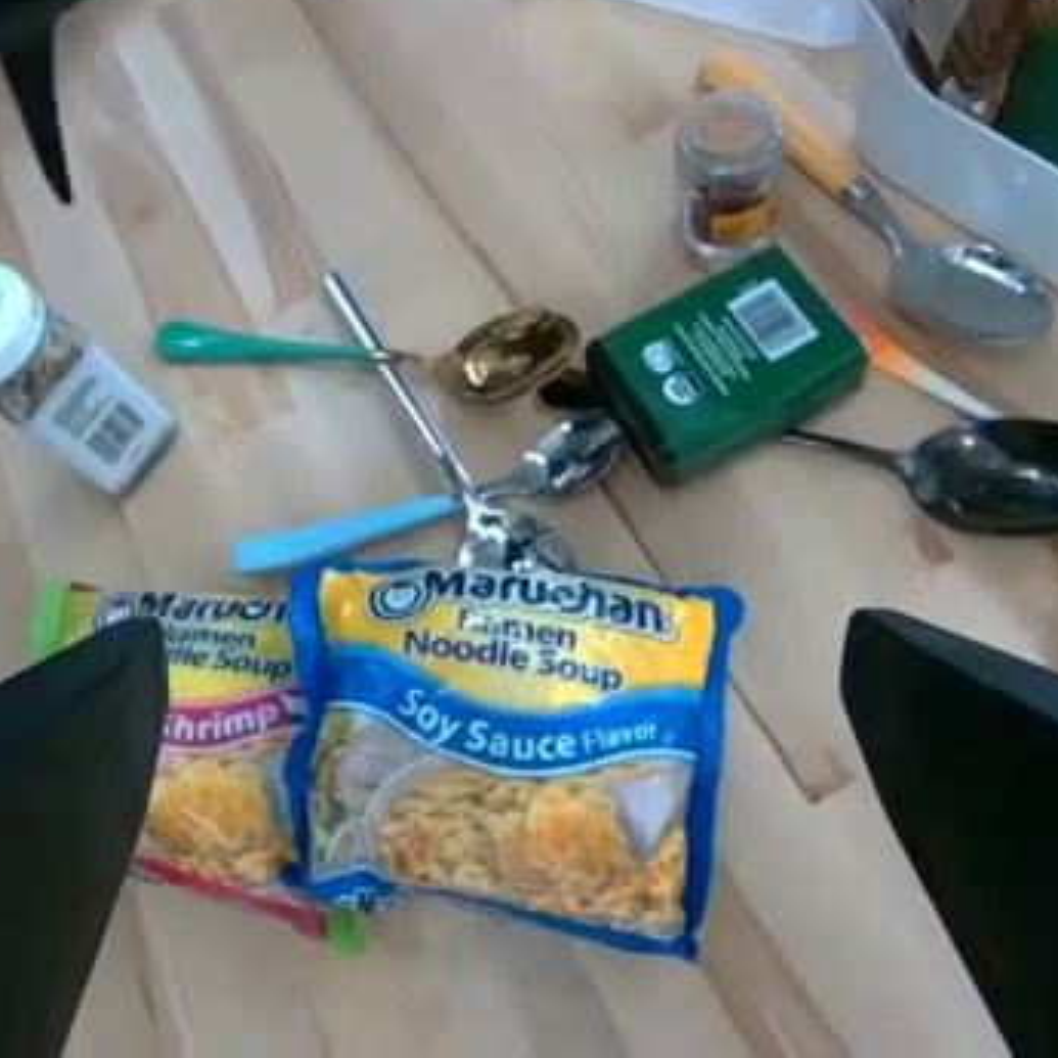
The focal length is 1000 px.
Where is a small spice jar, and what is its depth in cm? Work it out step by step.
Location: (728, 127)
Edges: (679, 177), (780, 177)
Size in the image = 780 - 679 = 101 px
True size ~ 3.7 cm
Distance = focal length * true size / size in the image = 1000 * 3.7 / 101 = 36.6 cm
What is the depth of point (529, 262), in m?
0.427
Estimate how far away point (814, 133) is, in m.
0.414
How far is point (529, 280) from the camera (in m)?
0.423
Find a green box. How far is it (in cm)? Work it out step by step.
Location: (740, 354)
Edges: (621, 419), (833, 309)
Size in the image = sqrt((833 - 621)**2 + (419 - 309)**2) = 239 px
True size ~ 8.3 cm
Distance = focal length * true size / size in the image = 1000 * 8.3 / 239 = 34.7 cm
